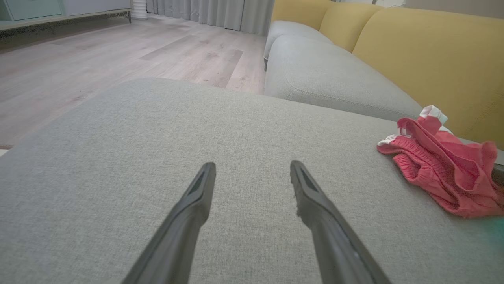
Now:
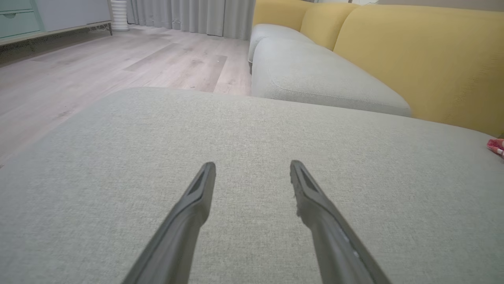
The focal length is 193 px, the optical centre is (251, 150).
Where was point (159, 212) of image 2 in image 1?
[158, 214]
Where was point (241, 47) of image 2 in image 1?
[258, 42]
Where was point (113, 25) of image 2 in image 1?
[133, 13]
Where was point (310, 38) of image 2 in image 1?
[329, 38]
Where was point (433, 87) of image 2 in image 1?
[456, 99]
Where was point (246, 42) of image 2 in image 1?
[263, 38]
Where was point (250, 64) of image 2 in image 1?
[265, 60]
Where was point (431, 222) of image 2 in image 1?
[447, 248]
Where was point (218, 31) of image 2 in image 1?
[236, 25]
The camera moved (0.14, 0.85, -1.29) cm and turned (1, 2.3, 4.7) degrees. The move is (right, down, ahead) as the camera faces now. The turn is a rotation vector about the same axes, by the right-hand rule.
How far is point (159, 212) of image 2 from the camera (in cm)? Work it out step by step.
Same point in image 1: (158, 214)
Lens distortion: small
Without the rotation = (158, 214) rotated by (-1, -2.3, -4.7) degrees = (154, 227)
Shift in y = 227 − 212 = 15 px
Pixels from centre = 227 − 150 = 77 px
Depth = (focal length × move down − pixels from centre × move ahead) ÷ shift = (193 × 0.85 − 77 × (-1.29)) ÷ 15 = (164.05 − (-99.33)) ÷ 15 = 263.38 ÷ 15 = 17.6 cm
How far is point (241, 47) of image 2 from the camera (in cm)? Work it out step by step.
Same point in image 1: (258, 42)
Lens distortion: small
Without the rotation = (258, 42) rotated by (-1, -2.3, -4.7) degrees = (242, 46)
Shift in x = 242 − 241 = 1 px, too small to triangulate
Depth by eye ≈ 286.6 cm
